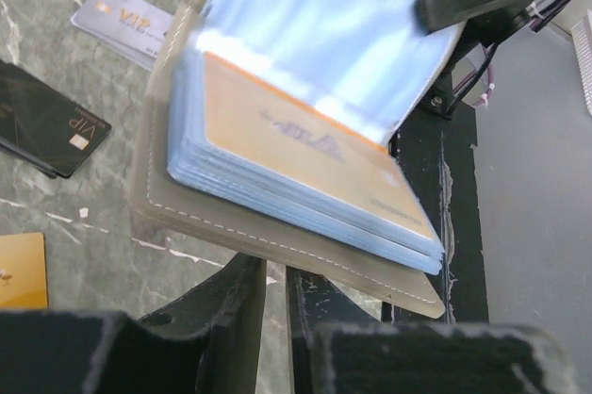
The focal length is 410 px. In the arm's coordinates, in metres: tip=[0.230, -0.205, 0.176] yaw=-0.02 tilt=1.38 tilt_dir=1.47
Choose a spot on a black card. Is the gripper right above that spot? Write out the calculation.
Black card: at (0, 101)
Where the gripper would land: (275, 246)
Gap right in the image: about -0.152 m
Gap up in the image: about 0.136 m
Image right, in the arm's axes = (cos(yaw), sin(yaw)) = (cos(-0.02), sin(-0.02)) = (1.000, -0.020)
Image up, in the arm's axes = (-sin(yaw), cos(yaw)) = (0.020, 1.000)
Move = gap right * image right + gap up * image up = -0.152 * (1.000, -0.020) + 0.136 * (0.020, 1.000) = (-0.149, 0.139) m
Goal = tip + move = (0.230, -0.205) + (-0.149, 0.139) = (0.081, -0.066) m
Distance to move = sqrt((-0.149)^2 + 0.139^2) = 0.204 m
Lined up (within 0.02 m)? 0.204 >= 0.02, so no
